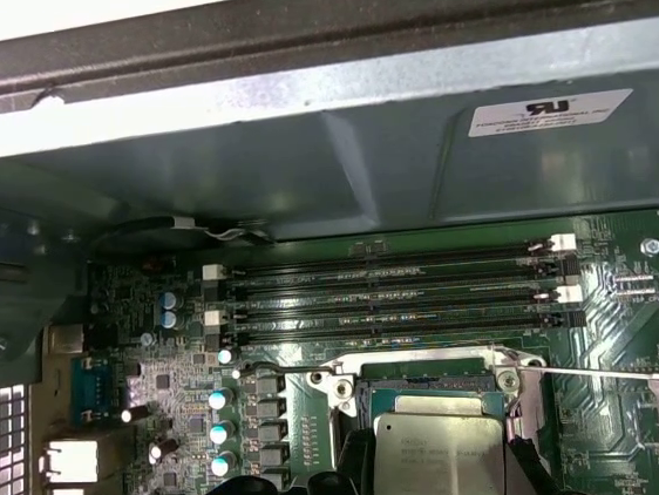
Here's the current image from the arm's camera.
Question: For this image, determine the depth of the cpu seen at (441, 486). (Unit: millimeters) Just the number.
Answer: 140

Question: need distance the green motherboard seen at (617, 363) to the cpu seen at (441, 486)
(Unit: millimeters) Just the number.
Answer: 100

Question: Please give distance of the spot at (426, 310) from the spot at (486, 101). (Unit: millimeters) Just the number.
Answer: 125

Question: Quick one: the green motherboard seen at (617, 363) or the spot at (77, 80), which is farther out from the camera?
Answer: green motherboard seen at (617, 363)

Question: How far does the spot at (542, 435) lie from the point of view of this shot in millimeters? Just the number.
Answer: 188

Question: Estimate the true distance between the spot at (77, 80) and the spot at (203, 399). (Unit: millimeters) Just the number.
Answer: 173

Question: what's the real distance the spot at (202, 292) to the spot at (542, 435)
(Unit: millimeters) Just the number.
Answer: 162

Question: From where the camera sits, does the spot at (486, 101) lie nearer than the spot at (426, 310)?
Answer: yes

